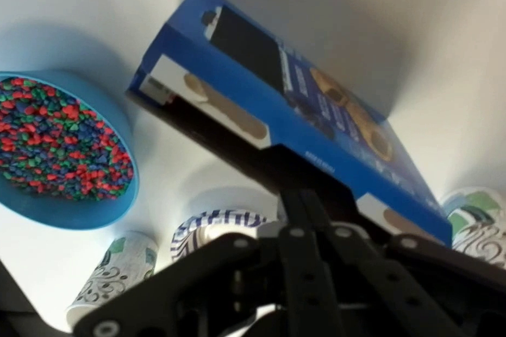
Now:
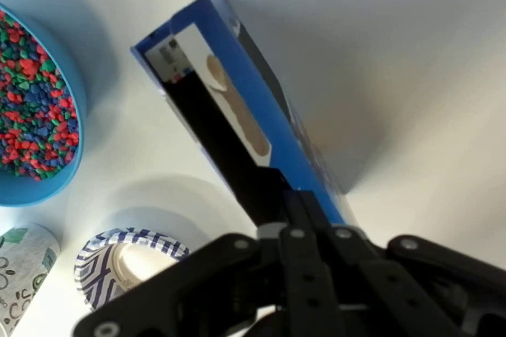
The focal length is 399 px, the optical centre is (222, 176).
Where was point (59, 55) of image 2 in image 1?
[87, 93]
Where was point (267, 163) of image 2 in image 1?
[268, 143]
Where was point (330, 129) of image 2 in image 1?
[348, 64]
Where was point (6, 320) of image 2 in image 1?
hidden
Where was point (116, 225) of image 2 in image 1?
[192, 213]
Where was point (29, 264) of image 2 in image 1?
[136, 266]
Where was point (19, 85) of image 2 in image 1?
[70, 128]
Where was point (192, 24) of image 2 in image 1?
[162, 56]
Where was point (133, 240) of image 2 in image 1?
[209, 222]
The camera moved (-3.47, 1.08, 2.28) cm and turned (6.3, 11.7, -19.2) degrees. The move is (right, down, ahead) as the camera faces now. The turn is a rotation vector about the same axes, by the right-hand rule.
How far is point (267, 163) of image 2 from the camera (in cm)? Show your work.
Match in image 1: (268, 143)
Lens distortion: small
Corrected for the turn = (268, 143) rotated by (-6.3, -11.7, 19.2) degrees = (189, 190)
Parallax in x = 189 - 267 = -78 px
Pixels from centre = 189 - 222 = -33 px
Depth = (focal length * move right - pixels from centre * move ahead) / parallax = (399 * (-3.47) - (-33) * 2.28) / (-78) = (-1384.53 - (-75.24)) / (-78) = -1309.29 / (-78) = 16.8 cm
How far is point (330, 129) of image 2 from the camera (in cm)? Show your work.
Match in image 1: (348, 64)
Lens distortion: small
Corrected for the turn = (348, 64) rotated by (-6.3, -11.7, 19.2) degrees = (283, 145)
Parallax in x = 283 - 330 = -47 px
Pixels from centre = 283 - 222 = 61 px
Depth = (focal length * move right - pixels from centre * move ahead) / parallax = (399 * (-3.47) - 61 * 2.28) / (-47) = (-1384.53 - 139.08) / (-47) = -1523.61 / (-47) = 32.4 cm
